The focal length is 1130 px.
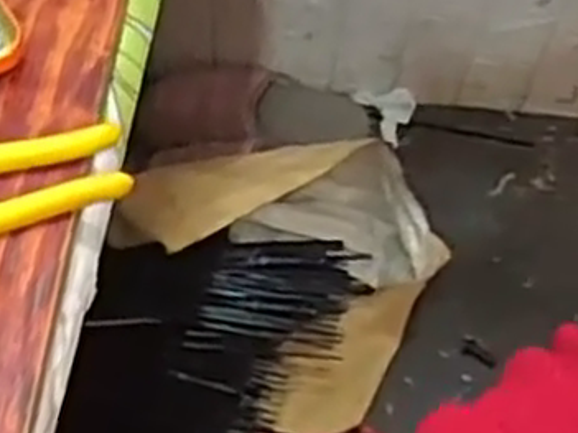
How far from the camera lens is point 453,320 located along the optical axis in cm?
134.1

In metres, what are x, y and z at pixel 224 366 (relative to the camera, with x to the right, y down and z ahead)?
(-0.068, 0.156, 1.182)

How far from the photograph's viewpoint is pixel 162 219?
1.056m

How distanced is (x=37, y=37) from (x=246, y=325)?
682 mm

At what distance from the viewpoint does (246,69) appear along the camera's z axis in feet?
4.636

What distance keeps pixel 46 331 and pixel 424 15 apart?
87.3 centimetres

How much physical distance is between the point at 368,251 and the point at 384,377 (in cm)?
15.3

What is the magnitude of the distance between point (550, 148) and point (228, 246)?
0.494m

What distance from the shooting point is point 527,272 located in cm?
139.1

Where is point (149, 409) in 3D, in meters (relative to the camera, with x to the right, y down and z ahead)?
(-0.141, 0.193, 1.133)

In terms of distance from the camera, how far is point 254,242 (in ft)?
3.901

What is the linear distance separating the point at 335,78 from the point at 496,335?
1.200 feet

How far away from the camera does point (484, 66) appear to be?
4.467ft

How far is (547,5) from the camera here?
1.250m

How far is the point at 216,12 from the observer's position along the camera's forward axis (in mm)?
1298

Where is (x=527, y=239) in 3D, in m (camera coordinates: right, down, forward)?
(0.293, 0.027, 1.404)

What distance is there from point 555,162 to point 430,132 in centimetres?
16.0

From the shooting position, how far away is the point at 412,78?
4.601ft
